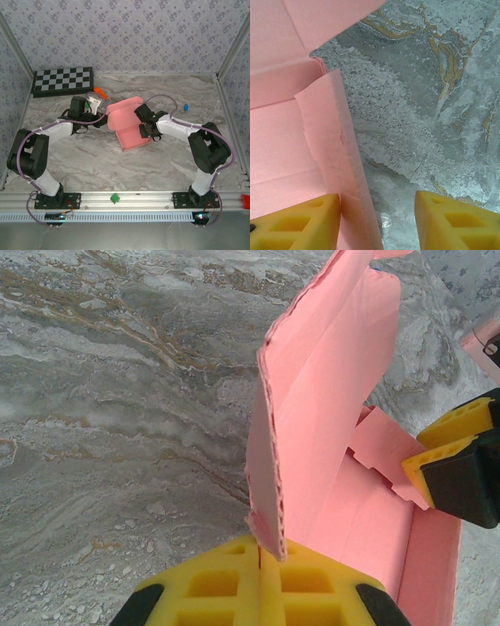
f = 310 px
Seen from the camera, the surface at [472, 533] lies further off than the surface at [362, 519] by about 8 centimetres.
The camera's distance to the surface at [414, 334] comes out to 41 centimetres.
From the viewpoint of this photo, the surface at [196, 541] is 18 centimetres away.
The z-distance from the camera to the surface at [60, 562] is 15 centimetres.
Relative to the camera, the surface at [445, 506] sits at a depth of 21 centimetres.
